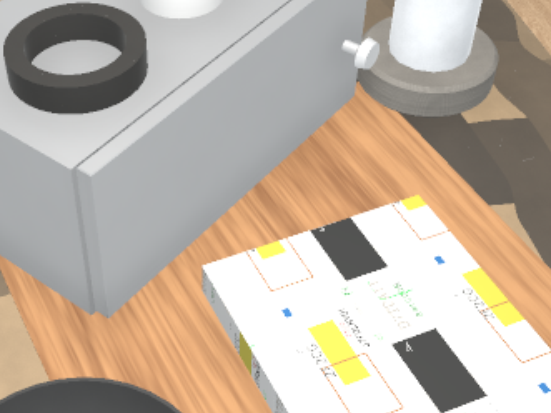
Operator: Estimate depth: the box at pixel x=398, y=368. Report lengths in mm.
Robot: The box at pixel x=398, y=368 sits 718 mm from the camera.
Operator: Let me know the depth of the point at x=5, y=253. Report lengths in mm.
Robot: By my estimate, the point at x=5, y=253 is 811 mm from the camera.
Operator: Check which of the point at x=170, y=32 and the point at x=385, y=85 is farther from the camera.
Robot: Between the point at x=170, y=32 and the point at x=385, y=85, the object deeper in the scene is the point at x=385, y=85.
Operator: Based on this photo, what's the distance between the box at pixel x=398, y=368 and the point at x=378, y=305? Report lengths in mm.
Robot: Taking depth into account, the box at pixel x=398, y=368 and the point at x=378, y=305 are 58 mm apart.
Operator: Work out how far the point at x=378, y=305 is from the camera's viewpoint. Report lengths in mm.
Robot: The depth at the point at x=378, y=305 is 758 mm.
Operator: Not the pixel distance, the real one: how far is the point at x=373, y=342 from the point at x=505, y=338? Report lengths in mm.
Robot: distance from the point at x=373, y=342 to the point at x=505, y=338 is roughly 94 mm
